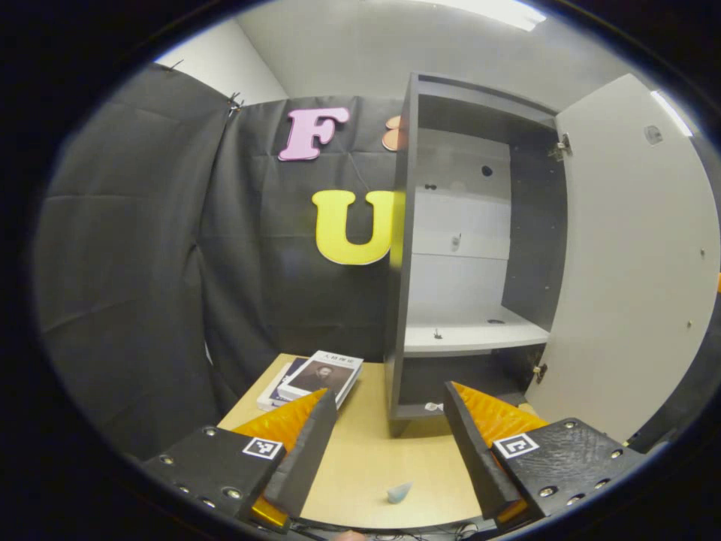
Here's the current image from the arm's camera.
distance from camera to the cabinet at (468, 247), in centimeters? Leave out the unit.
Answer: 69.4
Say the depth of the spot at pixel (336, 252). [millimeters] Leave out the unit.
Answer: 939
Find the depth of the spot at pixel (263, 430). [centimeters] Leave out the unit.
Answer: 8.8
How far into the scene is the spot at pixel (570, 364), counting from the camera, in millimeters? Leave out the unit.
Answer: 325
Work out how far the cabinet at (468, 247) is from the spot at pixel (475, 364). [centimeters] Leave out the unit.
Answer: 44.0
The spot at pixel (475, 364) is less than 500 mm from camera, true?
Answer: No
